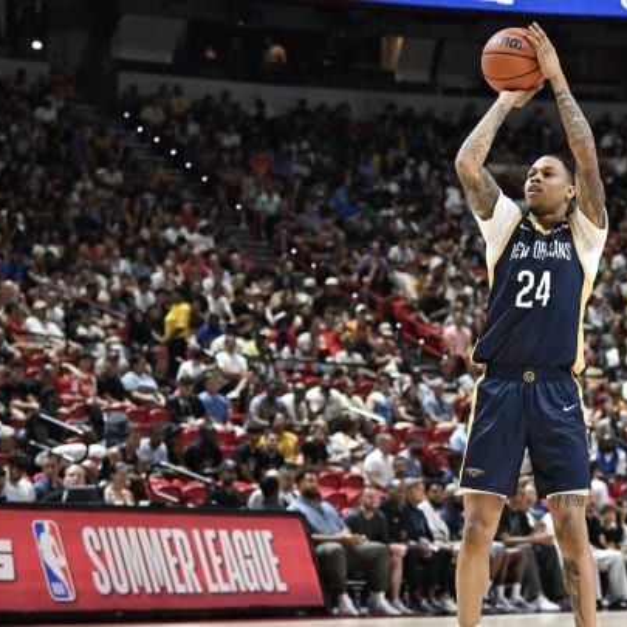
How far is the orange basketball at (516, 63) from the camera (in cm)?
778.5
